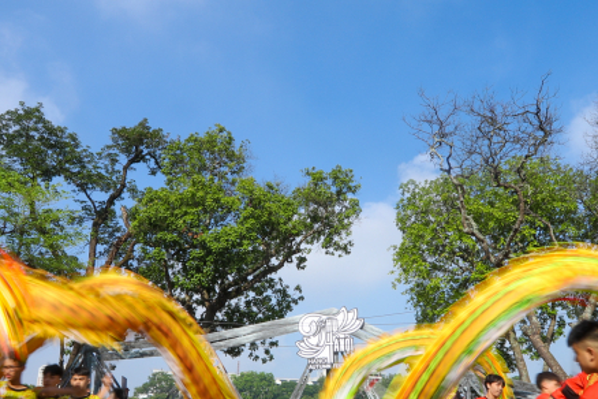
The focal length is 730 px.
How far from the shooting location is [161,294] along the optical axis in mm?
6825

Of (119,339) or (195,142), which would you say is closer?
(119,339)

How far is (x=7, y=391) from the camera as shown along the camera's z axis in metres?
5.84

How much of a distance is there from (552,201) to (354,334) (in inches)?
351

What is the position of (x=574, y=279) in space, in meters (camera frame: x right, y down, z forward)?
(1.58, 0.46, 4.07)

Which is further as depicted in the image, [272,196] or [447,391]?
[272,196]

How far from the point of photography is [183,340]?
6590mm

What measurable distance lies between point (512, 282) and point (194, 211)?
22948 millimetres

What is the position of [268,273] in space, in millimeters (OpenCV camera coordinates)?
(-1188, 2967, 28437)

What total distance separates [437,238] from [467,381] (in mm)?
8476

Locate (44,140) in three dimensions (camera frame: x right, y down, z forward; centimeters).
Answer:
(-978, -222, 2859)

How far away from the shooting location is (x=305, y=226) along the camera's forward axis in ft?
93.7

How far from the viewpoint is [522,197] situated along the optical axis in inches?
711

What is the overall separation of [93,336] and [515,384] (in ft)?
40.1

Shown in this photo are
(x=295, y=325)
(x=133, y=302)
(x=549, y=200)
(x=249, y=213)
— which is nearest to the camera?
(x=133, y=302)

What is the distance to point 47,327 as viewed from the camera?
18.4 feet

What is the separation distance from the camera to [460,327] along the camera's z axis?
4.28m

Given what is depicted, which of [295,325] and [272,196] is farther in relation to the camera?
[272,196]

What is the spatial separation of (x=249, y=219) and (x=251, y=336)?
8995 mm

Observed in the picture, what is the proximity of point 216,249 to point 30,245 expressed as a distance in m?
6.17

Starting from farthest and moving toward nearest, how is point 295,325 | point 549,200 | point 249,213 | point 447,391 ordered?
1. point 249,213
2. point 549,200
3. point 295,325
4. point 447,391

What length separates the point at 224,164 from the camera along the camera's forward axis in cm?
2923

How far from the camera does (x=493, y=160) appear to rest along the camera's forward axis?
60.0 ft
